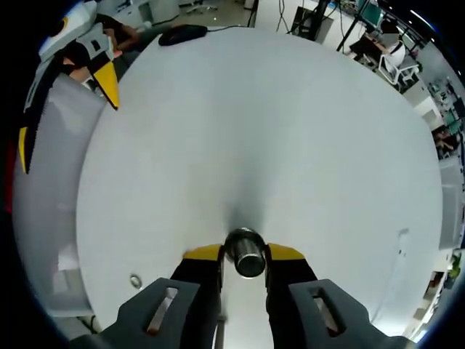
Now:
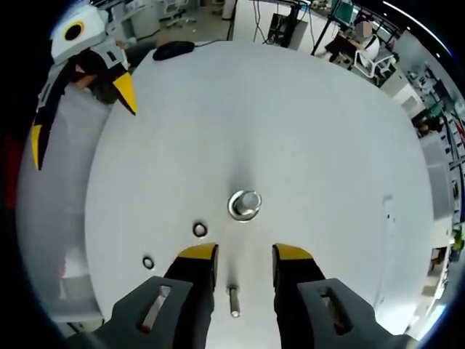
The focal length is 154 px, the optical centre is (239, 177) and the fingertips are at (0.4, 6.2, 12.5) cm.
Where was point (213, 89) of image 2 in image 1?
[222, 81]
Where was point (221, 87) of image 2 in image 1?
[232, 80]
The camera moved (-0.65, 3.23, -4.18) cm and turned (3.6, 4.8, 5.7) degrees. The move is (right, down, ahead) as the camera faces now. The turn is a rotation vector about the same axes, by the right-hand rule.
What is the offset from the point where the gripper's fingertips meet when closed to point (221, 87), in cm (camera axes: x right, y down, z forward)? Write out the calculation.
In image 1: (232, 80)
Lens distortion: too large to triangulate
Depth by eye ≈ 24.5 cm
Right of the camera ≈ -3.2 cm
Down from the camera ≈ -16.3 cm
Offset = (right, down, depth) - fingertips = (-3.2, -16.3, 24.5) - (0.4, 6.2, 12.5) = (-3.6, -22.5, 12.0) cm
Between the fingers? no
